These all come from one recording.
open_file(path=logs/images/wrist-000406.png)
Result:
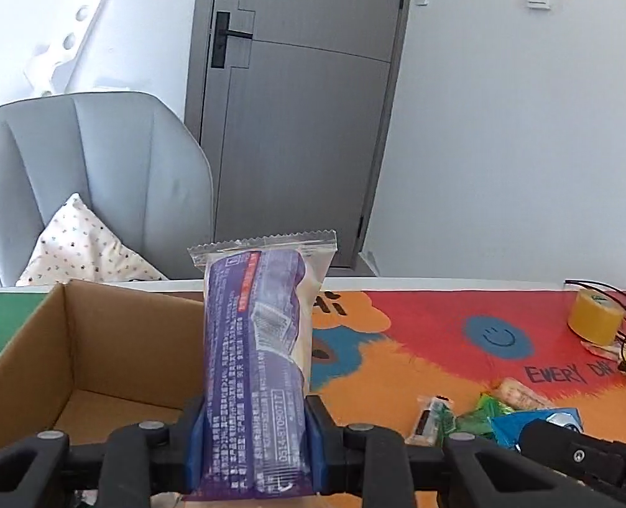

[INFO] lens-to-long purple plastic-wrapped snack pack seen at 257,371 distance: 132 mm.
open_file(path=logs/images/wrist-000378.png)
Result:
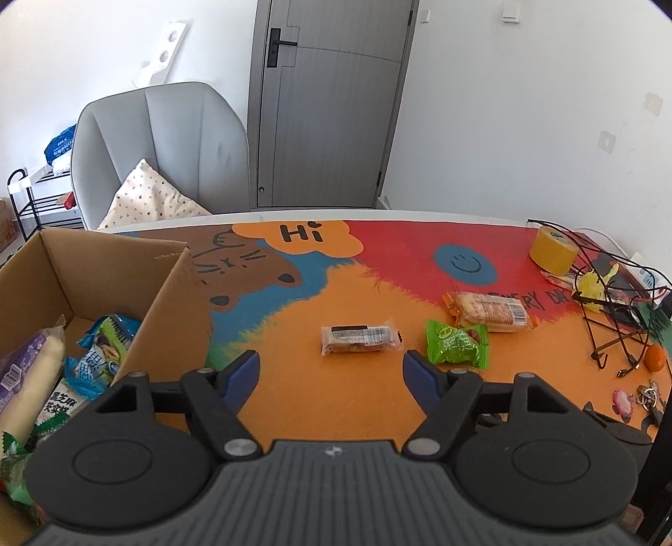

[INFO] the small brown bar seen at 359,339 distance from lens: 247 mm.
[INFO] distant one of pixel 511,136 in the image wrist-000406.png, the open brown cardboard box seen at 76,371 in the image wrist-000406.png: Pixel 511,136 in the image wrist-000406.png.
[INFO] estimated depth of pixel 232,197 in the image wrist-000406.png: 1952 mm.
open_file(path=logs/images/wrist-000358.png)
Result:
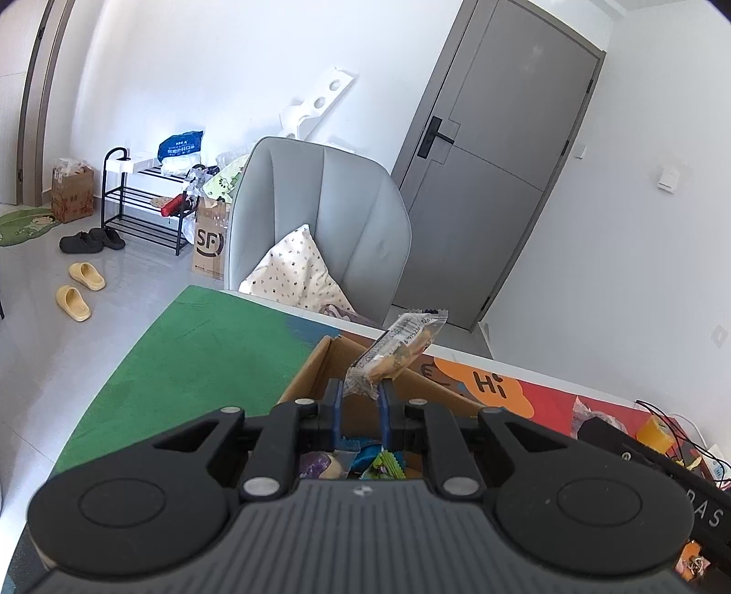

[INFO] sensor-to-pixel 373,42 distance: 1310 mm.
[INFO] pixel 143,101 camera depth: 1426 mm.
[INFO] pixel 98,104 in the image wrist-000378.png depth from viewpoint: 493 mm.
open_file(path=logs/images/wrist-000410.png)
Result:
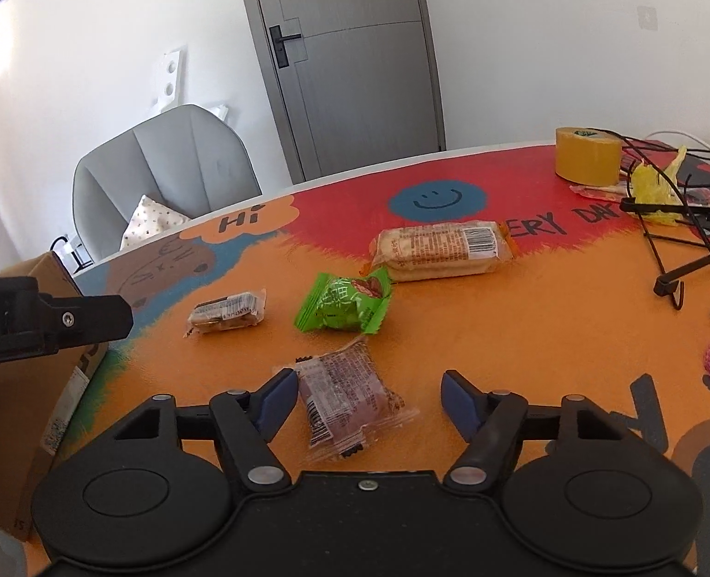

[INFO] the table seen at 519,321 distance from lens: 183 mm.
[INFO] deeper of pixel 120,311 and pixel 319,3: Pixel 319,3.
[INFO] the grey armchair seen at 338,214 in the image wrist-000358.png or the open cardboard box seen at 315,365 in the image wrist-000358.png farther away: The grey armchair.
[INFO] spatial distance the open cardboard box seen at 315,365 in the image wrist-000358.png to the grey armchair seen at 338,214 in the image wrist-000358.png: 644 mm.
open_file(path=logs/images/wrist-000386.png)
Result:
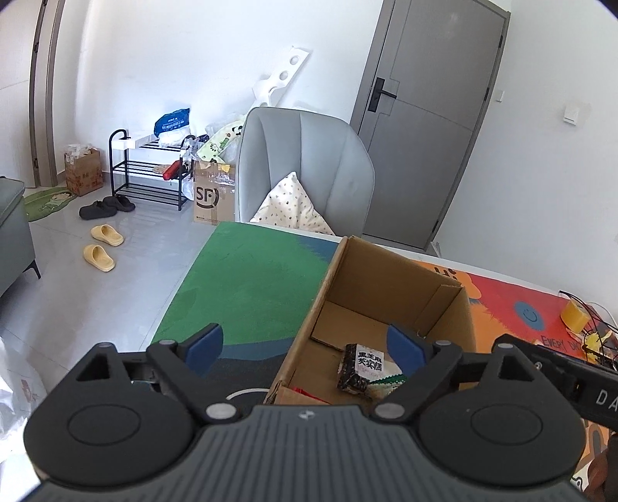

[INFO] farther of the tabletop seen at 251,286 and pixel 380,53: Pixel 380,53.
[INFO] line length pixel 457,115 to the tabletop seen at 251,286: 1881 mm.
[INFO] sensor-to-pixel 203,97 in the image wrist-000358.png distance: 1449 mm.
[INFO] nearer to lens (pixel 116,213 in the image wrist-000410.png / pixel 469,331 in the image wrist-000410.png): Pixel 469,331 in the image wrist-000410.png.
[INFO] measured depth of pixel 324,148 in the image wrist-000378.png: 1741 mm.
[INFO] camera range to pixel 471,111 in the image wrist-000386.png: 1517 mm.
